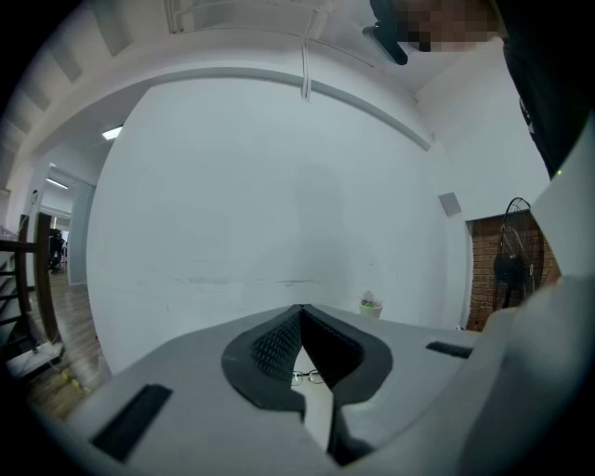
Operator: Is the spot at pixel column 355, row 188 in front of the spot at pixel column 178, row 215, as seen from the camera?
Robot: No
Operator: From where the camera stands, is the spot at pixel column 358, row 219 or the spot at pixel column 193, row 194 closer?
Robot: spot at pixel column 193, row 194
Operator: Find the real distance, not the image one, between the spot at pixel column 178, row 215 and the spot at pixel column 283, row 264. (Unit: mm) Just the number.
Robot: 417
